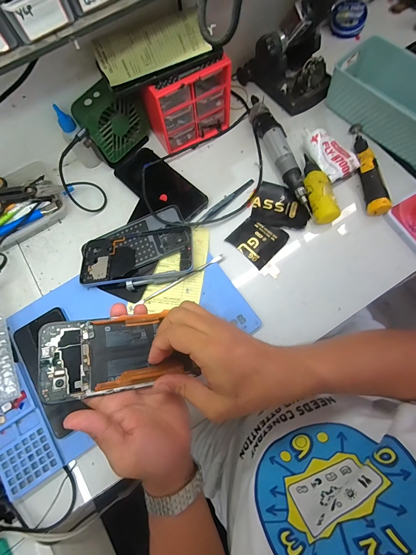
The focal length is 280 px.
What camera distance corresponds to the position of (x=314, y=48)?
499mm

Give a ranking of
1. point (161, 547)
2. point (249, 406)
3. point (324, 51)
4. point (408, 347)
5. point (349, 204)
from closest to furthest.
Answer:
point (249, 406), point (161, 547), point (408, 347), point (349, 204), point (324, 51)

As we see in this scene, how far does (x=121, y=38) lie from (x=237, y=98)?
0.765 ft

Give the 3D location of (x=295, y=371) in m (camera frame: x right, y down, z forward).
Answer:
(0.086, 0.092, 0.277)

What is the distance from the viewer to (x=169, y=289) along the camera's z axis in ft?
1.381

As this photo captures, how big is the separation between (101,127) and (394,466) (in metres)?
0.535

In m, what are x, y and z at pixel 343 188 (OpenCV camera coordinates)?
(0.228, -0.149, 0.473)

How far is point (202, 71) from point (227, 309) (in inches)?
13.42

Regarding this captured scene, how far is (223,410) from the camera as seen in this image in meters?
0.263

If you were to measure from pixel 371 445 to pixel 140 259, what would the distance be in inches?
14.43

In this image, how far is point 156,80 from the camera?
392 millimetres

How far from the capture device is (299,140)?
496 millimetres

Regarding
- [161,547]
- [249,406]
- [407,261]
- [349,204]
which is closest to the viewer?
[249,406]

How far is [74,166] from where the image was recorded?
1.676 feet

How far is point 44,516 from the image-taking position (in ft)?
1.139

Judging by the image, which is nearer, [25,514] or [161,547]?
[161,547]

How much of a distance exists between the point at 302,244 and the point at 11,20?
0.403 meters

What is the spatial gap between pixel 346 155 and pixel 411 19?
16.18 inches

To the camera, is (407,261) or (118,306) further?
(407,261)

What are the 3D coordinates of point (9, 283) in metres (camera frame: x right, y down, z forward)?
(-0.311, 0.009, 0.442)

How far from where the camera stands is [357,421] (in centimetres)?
32.4

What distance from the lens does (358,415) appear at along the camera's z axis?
33.2 cm

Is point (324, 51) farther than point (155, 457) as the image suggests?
Yes
